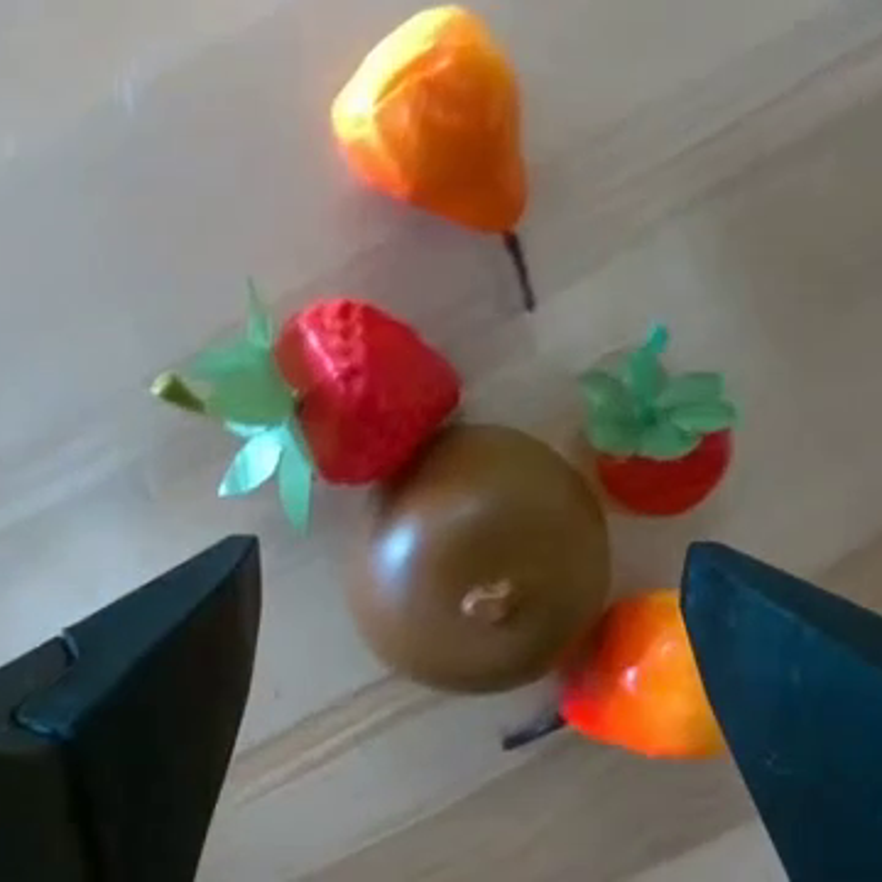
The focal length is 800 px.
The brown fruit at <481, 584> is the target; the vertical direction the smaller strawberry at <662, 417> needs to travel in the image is down.
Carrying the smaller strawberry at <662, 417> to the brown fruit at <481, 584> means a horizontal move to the left in the frame.
